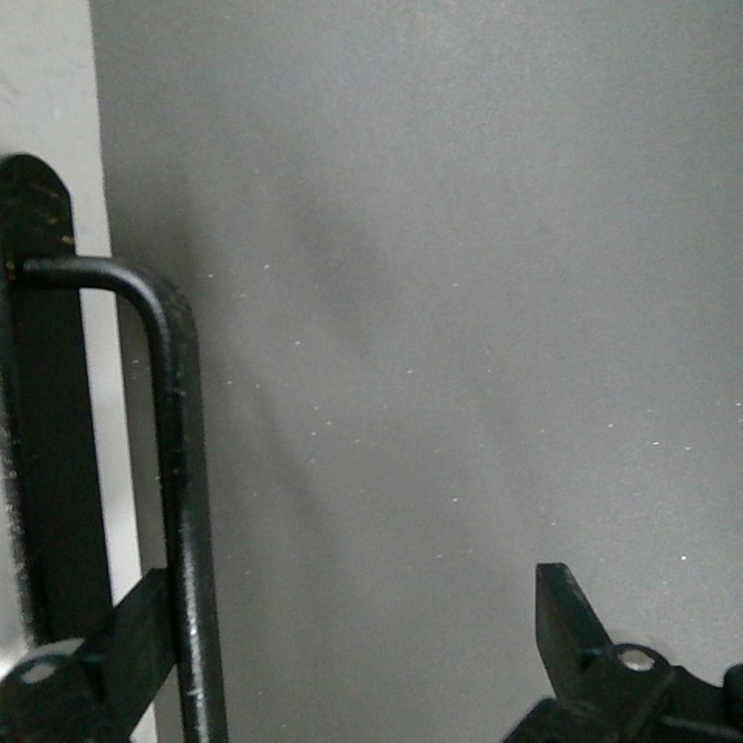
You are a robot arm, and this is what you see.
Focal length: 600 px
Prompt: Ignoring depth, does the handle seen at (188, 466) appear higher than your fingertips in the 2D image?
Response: Yes.

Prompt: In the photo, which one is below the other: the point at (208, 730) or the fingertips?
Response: The point at (208, 730).

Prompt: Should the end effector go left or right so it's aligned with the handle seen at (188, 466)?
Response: Left.

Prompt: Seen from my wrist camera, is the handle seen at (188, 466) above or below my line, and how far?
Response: Up by 4.6 centimeters.

